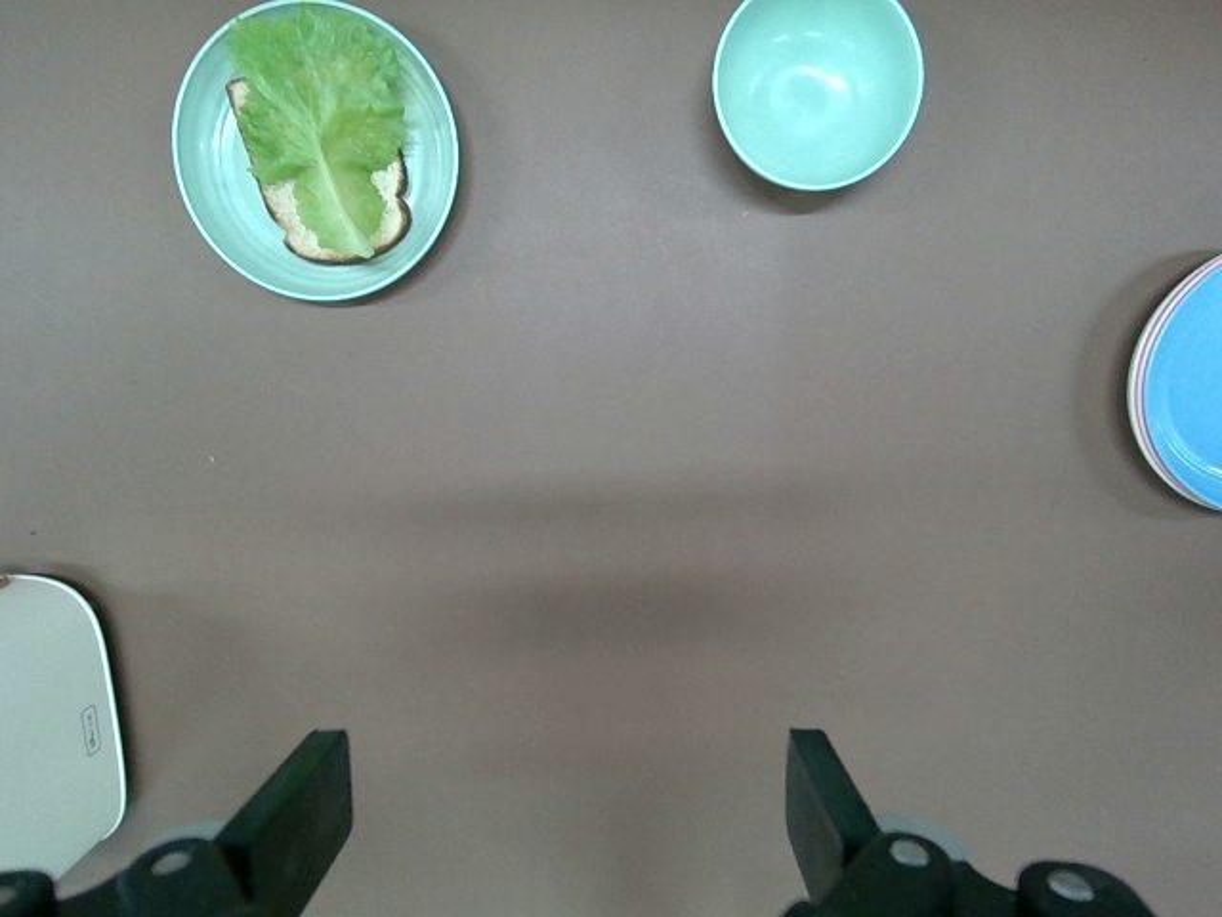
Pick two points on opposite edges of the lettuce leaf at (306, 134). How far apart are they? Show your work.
True size: about 11.0 cm
Edges: (244, 144), (403, 120)
Size in the image = sqrt((403 - 244)^2 + (144 - 120)^2) = 161 px
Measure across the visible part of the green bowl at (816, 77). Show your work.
True size: about 13.3 cm
Edges: (715, 95), (921, 95)
Size in the image = 921 - 715 = 206 px
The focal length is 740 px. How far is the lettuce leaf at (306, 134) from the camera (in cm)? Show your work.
Distance from the camera = focal length * true size / size in the image = 740 * 11.0 / 161 = 50.6 cm
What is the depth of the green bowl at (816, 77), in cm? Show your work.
Distance from the camera = focal length * true size / size in the image = 740 * 13.3 / 206 = 47.8 cm
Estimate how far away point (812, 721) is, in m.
0.598
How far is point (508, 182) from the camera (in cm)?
53.6
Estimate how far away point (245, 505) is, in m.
0.579
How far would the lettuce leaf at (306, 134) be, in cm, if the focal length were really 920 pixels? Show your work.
Distance from the camera = focal length * true size / size in the image = 920 * 11.0 / 161 = 62.9 cm
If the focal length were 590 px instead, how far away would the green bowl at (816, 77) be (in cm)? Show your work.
Distance from the camera = focal length * true size / size in the image = 590 * 13.3 / 206 = 38.1 cm
